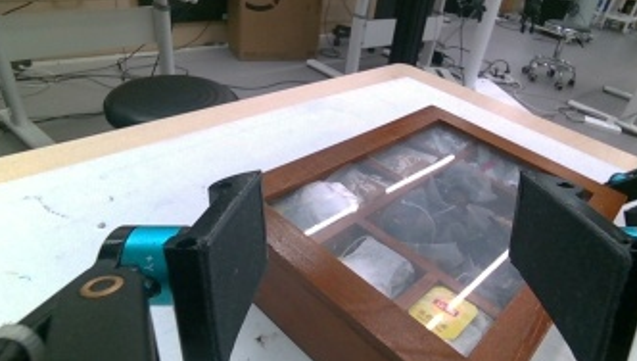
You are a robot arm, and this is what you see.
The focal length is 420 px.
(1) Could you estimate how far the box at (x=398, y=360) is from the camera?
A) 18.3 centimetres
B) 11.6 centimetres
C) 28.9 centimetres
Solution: A
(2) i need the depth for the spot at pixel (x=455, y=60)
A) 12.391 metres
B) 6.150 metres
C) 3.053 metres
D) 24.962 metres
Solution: C
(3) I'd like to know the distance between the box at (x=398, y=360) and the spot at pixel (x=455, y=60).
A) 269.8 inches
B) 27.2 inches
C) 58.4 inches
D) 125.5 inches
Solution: D
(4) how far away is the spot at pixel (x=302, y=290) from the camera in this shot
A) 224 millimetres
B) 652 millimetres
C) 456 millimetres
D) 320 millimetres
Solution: A
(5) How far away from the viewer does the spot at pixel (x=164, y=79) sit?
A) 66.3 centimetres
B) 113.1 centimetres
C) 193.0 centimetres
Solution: B
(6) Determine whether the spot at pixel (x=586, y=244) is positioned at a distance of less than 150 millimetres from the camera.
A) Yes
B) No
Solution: A
